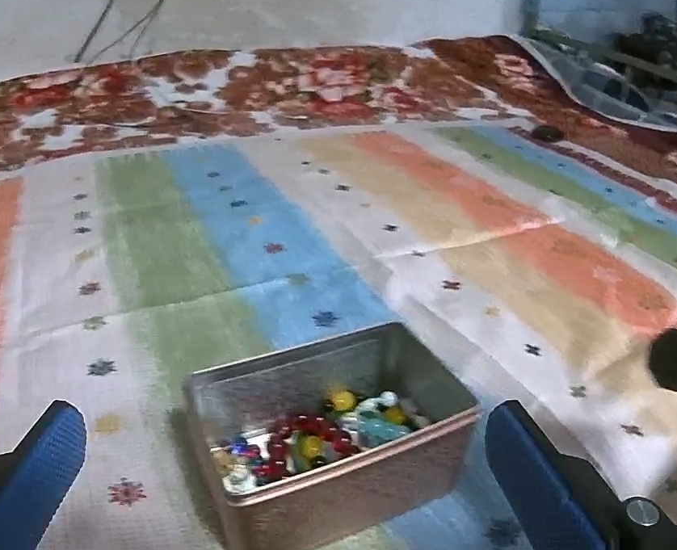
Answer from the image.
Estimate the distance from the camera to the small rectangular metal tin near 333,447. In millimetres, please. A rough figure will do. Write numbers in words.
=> two hundred ninety-five millimetres
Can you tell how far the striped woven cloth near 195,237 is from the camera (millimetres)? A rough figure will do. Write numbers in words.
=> five hundred twenty-three millimetres
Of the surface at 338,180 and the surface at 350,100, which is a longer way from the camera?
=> the surface at 350,100
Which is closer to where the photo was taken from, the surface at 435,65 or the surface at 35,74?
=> the surface at 35,74
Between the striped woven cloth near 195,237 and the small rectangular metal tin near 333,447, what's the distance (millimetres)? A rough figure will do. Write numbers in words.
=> three hundred eleven millimetres
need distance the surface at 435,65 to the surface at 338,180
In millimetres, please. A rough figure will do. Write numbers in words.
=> seven hundred thirteen millimetres
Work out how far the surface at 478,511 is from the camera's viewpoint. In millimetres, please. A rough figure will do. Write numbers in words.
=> two hundred sixty-seven millimetres
